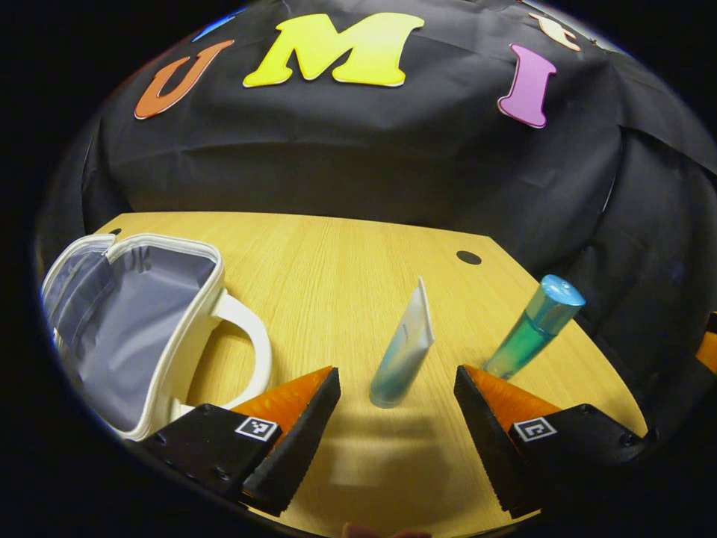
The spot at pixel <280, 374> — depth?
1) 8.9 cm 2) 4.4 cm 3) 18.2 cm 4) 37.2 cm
3
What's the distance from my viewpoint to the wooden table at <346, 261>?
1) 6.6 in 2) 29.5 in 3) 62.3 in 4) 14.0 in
4
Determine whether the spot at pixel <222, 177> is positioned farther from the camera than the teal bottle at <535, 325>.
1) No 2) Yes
2
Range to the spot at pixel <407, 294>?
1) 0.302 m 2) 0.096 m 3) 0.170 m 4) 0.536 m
1
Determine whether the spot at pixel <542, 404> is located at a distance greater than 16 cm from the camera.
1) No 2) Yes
1
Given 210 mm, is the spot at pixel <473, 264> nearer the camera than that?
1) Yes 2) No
2
